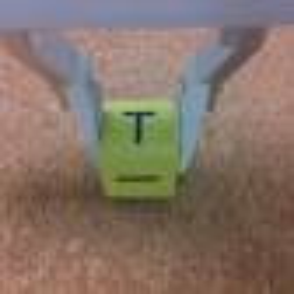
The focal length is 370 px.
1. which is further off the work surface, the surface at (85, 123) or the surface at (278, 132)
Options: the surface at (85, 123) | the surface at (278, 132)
the surface at (85, 123)
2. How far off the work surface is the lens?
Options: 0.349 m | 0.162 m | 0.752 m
0.162 m
